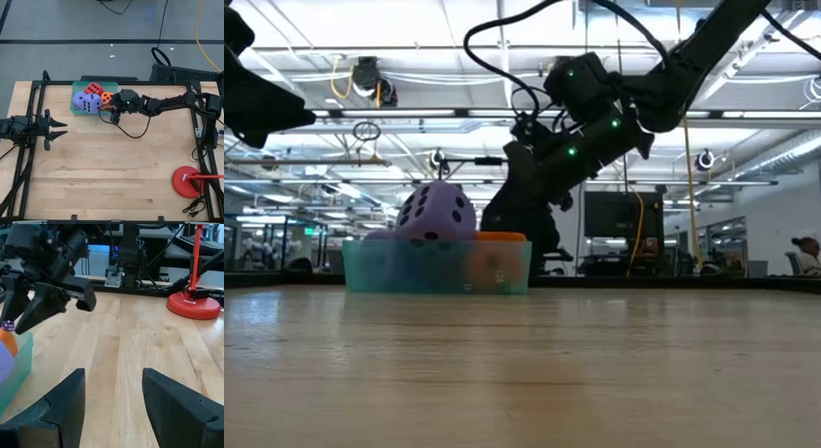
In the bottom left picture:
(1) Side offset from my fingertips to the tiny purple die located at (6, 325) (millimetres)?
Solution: 136 mm left.
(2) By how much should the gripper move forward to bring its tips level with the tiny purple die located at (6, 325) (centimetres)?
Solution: 21.0 cm.
